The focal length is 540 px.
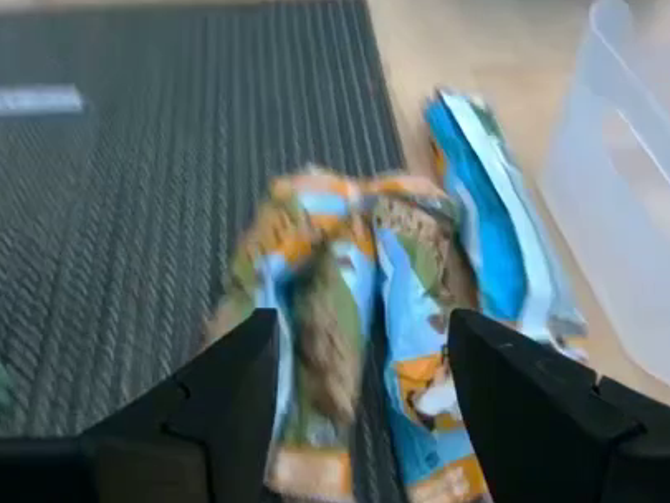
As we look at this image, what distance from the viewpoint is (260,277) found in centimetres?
19.7

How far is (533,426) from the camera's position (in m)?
0.074

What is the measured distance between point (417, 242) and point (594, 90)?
84mm

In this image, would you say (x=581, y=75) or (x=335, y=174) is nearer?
(x=581, y=75)

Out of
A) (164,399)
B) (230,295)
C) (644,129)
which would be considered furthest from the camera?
(230,295)

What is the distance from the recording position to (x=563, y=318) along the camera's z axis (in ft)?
0.670

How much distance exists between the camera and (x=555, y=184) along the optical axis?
24.0 centimetres

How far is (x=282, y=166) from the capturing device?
254 millimetres

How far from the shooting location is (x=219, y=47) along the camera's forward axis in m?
0.300

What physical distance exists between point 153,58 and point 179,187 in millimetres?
97

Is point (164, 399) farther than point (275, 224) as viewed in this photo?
No

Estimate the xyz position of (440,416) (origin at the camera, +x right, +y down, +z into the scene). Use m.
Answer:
(0.034, 0.054, 0.178)

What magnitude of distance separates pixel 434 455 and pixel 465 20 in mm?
258

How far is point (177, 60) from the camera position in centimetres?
29.2

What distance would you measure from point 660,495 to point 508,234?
6.75 inches

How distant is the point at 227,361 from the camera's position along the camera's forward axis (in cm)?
7.9

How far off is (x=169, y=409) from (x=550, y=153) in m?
0.217

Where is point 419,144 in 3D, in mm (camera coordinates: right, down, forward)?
(41, -53, 267)

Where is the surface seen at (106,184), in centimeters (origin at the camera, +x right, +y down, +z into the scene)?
(-10.6, -3.1, 24.3)

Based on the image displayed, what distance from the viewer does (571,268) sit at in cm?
23.0

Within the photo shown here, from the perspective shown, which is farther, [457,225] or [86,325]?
[457,225]

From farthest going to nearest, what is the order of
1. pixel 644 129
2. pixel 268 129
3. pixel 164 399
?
pixel 268 129 > pixel 644 129 > pixel 164 399

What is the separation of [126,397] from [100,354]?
2.1 centimetres
